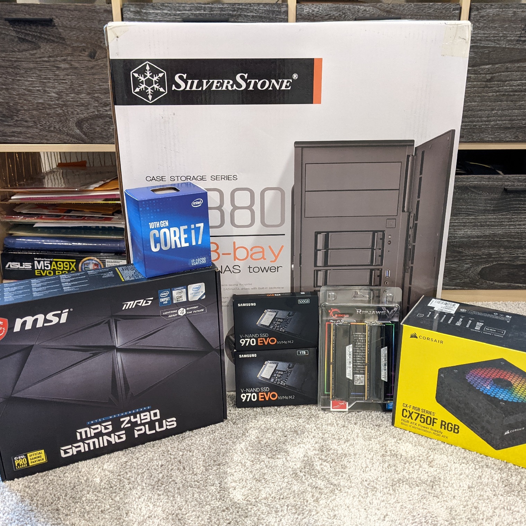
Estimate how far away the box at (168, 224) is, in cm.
81.2
